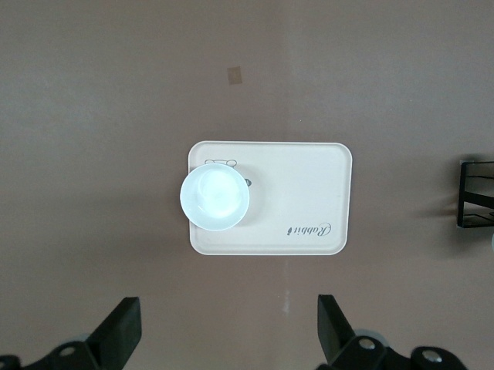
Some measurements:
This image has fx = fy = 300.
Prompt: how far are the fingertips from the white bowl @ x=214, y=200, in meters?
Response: 0.394

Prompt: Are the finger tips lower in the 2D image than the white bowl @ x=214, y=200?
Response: yes

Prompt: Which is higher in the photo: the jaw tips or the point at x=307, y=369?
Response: the jaw tips

